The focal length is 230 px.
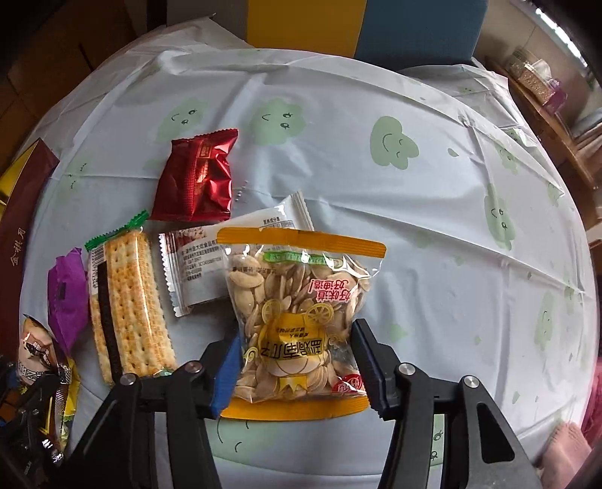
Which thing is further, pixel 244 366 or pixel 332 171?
pixel 332 171

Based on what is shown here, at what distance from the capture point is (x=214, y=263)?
0.12 metres

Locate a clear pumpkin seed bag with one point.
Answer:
(301, 320)

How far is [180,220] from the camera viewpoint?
123 mm

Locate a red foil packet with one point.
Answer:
[196,180]

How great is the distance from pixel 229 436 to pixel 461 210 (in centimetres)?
22.4

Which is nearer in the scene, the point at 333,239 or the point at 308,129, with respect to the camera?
the point at 333,239

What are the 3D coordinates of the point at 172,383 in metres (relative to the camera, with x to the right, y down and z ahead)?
(-0.044, 0.042, 0.063)

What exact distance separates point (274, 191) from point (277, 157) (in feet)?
0.10

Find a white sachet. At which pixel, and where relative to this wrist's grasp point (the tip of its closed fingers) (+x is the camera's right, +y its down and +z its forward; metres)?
(196, 263), offset (-0.057, -0.036, -0.012)

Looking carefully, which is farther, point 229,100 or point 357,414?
point 229,100

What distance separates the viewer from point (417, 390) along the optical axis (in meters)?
0.06

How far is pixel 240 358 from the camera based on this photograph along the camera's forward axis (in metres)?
0.10

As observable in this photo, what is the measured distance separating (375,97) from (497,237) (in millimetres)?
178

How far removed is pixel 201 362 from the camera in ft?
0.26

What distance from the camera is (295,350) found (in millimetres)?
98

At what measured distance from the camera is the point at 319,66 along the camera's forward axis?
0.614ft

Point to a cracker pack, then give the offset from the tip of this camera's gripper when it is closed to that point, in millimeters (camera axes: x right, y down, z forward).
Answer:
(127, 301), offset (-95, -15, -29)

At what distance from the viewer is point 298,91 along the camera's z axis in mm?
175

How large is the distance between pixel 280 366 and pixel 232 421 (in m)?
0.05

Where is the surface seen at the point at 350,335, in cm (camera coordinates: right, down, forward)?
(2.5, 3.6, 10.7)
